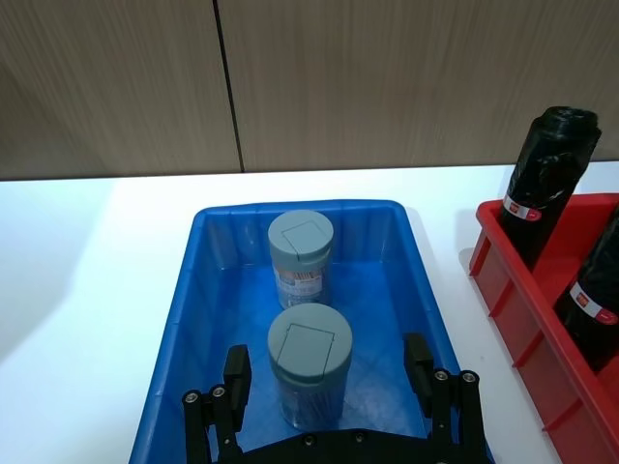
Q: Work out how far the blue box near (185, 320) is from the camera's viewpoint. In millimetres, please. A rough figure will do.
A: ~256 millimeters
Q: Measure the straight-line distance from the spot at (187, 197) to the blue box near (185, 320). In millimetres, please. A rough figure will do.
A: ~218 millimeters
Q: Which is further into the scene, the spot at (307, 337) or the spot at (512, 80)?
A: the spot at (512, 80)
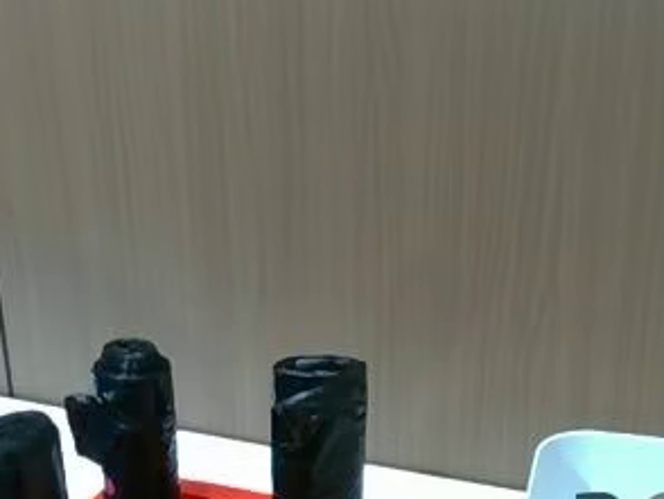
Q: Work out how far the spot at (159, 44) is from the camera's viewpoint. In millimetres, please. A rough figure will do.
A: ~612 millimeters
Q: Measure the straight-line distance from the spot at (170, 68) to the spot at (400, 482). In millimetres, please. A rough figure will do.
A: ~335 millimeters
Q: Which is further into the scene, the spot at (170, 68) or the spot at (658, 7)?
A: the spot at (170, 68)
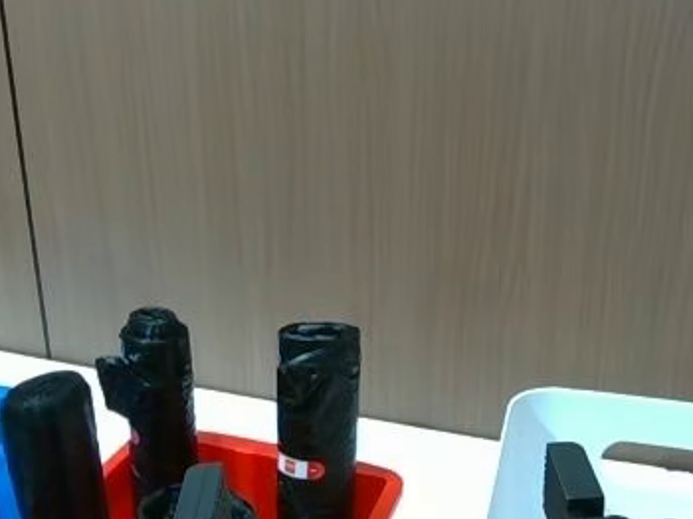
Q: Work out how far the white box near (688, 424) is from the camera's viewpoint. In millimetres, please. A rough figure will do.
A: ~460 millimeters
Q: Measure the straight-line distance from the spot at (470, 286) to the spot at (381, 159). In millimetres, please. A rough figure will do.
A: ~119 millimeters
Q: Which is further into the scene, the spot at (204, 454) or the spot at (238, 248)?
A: the spot at (238, 248)
